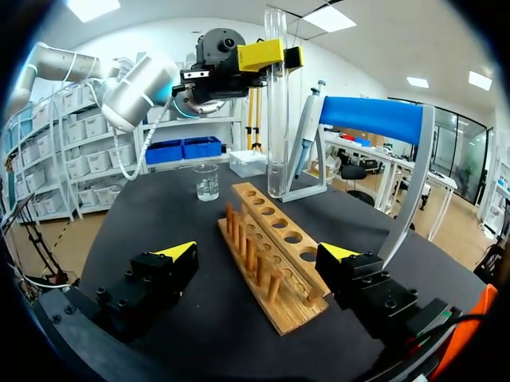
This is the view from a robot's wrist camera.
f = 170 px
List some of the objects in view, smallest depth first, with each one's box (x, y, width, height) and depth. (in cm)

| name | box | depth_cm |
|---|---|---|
| wooden test tube rack | [218, 205, 110, 130] | 17.1 |
| clear plastic box | [230, 150, 37, 27] | 56.1 |
| white storage bin | [108, 144, 28, 24] | 139.1 |
| black office chair | [341, 165, 34, 42] | 140.7 |
| blue plastic bin | [145, 139, 37, 26] | 151.5 |
| blue plastic bin | [183, 136, 39, 23] | 167.1 |

